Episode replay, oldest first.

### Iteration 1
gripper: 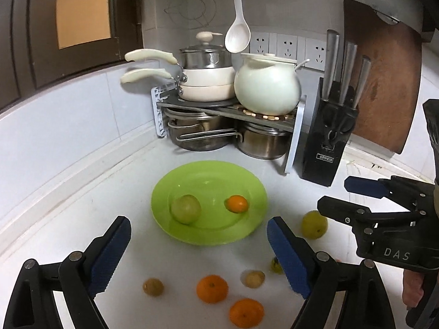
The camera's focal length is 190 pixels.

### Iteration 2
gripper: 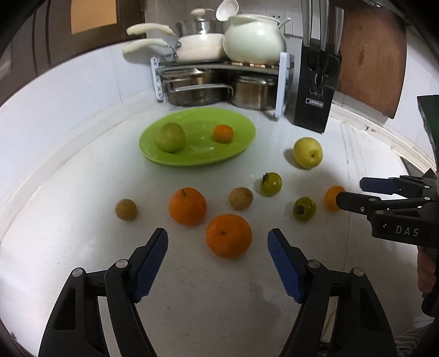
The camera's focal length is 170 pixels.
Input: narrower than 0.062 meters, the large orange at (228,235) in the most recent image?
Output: Yes
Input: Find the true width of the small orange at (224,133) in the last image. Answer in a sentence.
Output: Width-wise, the small orange at (224,133) in the last image comes in at 0.036 meters.
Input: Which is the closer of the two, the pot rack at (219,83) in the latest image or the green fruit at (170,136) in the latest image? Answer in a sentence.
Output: Between the green fruit at (170,136) in the latest image and the pot rack at (219,83) in the latest image, the nearer to the camera turns out to be the green fruit.
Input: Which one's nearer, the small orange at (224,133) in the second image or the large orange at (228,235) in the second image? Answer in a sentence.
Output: Between the small orange at (224,133) in the second image and the large orange at (228,235) in the second image, the lens is nearest to the large orange.
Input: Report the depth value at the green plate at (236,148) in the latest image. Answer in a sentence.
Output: As far as I can tell, the green plate at (236,148) in the latest image is 0.258 meters from the camera.
